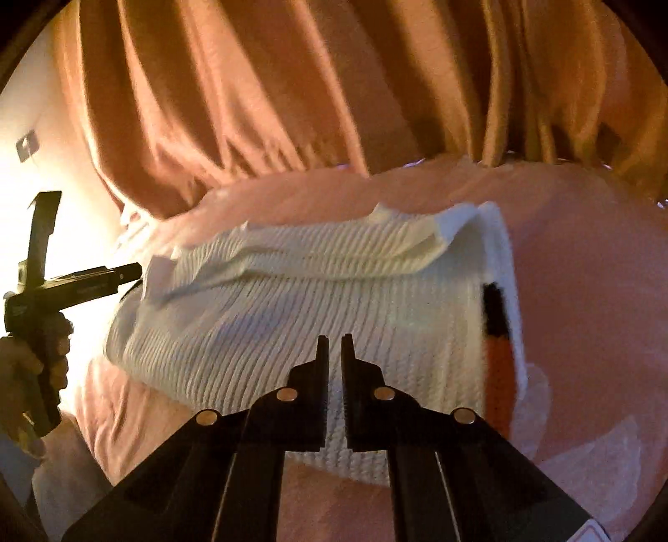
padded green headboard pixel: Padded green headboard not visible.
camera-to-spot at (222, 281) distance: 25.3 cm.
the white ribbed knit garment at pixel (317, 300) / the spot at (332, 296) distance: 1.3 cm.
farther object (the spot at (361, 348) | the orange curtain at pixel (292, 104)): The orange curtain at pixel (292, 104).
